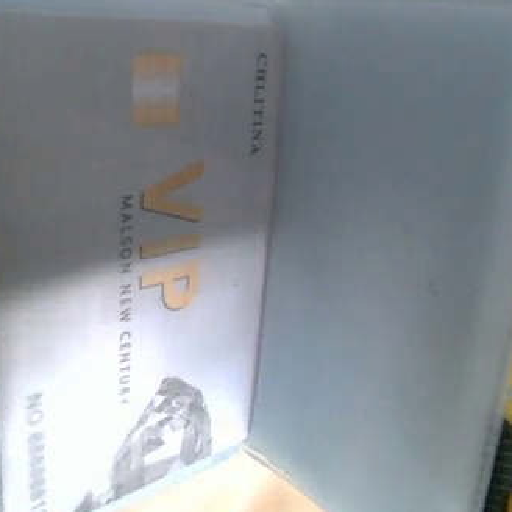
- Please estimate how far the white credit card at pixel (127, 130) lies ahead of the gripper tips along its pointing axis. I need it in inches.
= 0.6
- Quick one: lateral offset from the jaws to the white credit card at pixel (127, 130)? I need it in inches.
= left 0.6
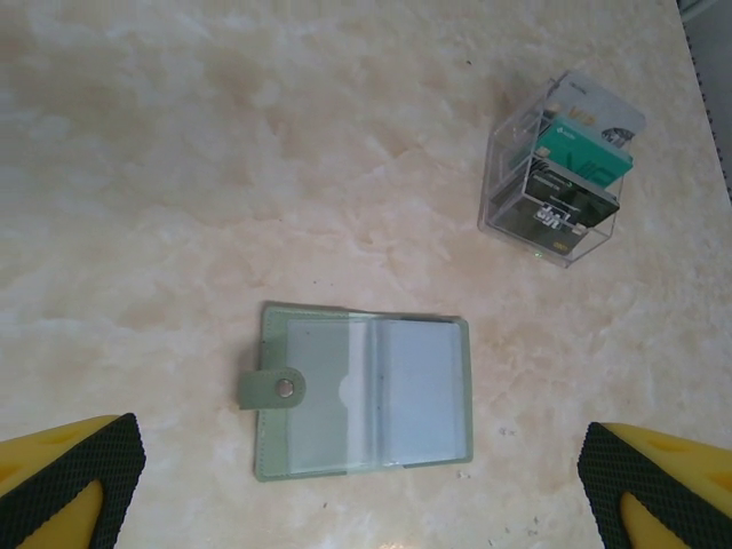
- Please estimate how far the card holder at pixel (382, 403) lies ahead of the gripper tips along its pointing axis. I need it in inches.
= 6.6
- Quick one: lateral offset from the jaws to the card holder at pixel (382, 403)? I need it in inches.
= right 0.6
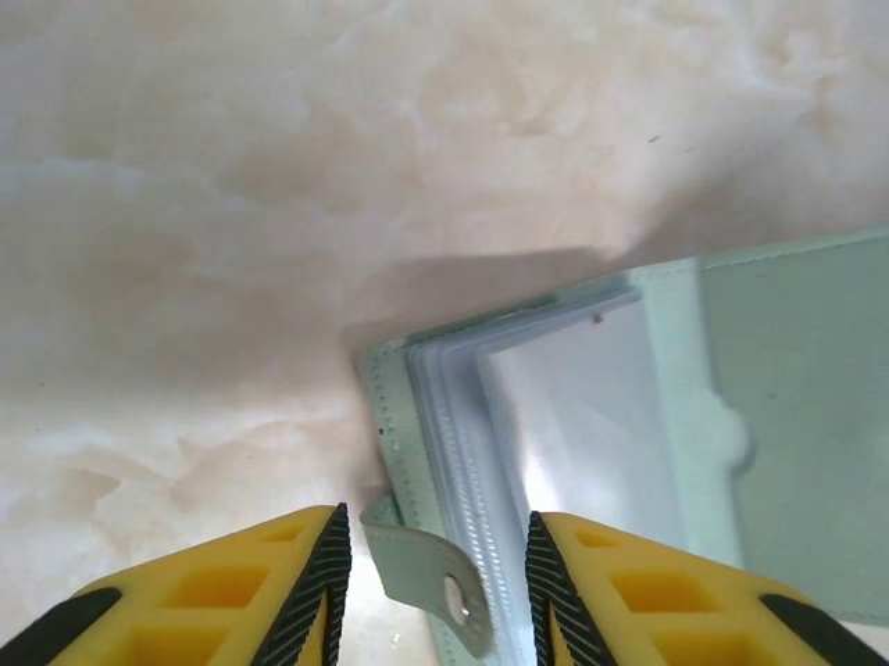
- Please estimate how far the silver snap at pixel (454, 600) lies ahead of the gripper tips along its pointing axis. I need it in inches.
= 0.6
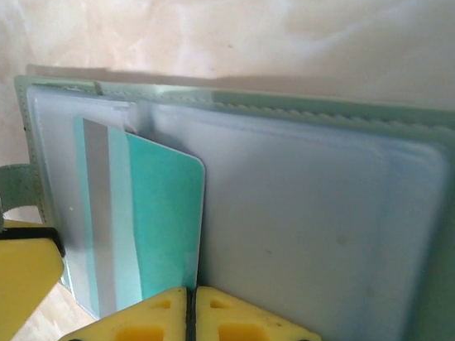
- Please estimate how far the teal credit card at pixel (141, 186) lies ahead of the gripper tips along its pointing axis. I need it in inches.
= 0.7
